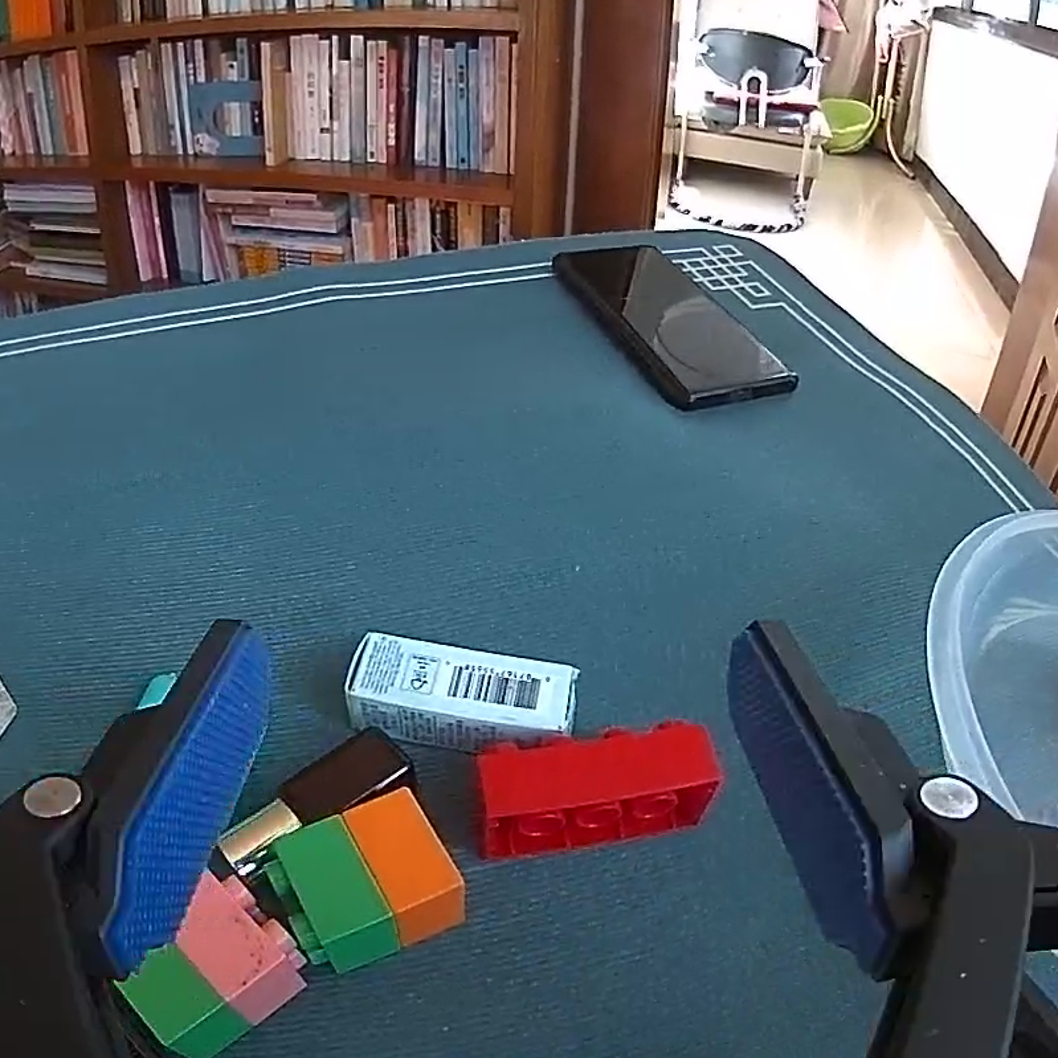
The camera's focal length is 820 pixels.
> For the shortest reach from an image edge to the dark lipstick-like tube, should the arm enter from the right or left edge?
left
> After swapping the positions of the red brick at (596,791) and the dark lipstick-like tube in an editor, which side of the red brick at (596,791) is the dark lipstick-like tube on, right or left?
right
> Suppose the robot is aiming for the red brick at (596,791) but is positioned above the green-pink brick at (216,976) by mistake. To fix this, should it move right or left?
right
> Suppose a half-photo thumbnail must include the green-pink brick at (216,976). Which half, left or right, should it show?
left
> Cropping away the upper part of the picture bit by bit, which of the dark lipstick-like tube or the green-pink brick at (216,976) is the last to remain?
the green-pink brick
